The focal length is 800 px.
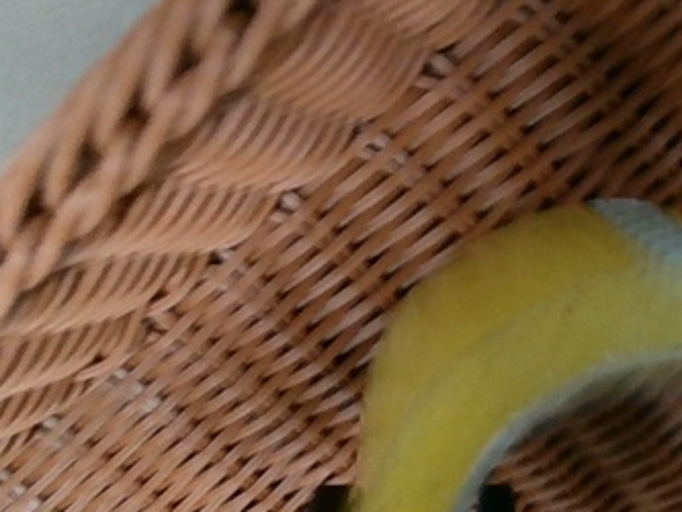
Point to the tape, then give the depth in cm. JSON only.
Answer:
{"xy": [658, 328], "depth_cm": 12.2}

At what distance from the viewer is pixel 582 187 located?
0.17 meters

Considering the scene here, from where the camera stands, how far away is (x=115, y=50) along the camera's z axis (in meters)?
0.11

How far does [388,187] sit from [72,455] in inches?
4.08

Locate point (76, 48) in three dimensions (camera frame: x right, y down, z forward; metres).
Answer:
(-0.052, -0.041, 0.165)

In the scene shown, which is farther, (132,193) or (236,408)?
(236,408)

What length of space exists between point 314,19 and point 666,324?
7.2 centimetres

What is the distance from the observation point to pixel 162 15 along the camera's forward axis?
0.10 metres

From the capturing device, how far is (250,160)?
135 millimetres

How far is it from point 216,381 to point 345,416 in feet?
0.10

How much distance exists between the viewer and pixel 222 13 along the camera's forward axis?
100 mm

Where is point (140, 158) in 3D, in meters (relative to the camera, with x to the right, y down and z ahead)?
(-0.026, -0.013, 0.109)

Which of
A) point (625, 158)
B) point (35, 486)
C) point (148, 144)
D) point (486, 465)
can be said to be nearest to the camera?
point (148, 144)

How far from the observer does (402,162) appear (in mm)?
166

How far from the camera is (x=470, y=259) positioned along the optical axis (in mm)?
165

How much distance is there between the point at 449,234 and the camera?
173 mm

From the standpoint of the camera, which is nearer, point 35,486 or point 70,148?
point 70,148

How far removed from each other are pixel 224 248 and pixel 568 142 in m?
0.08
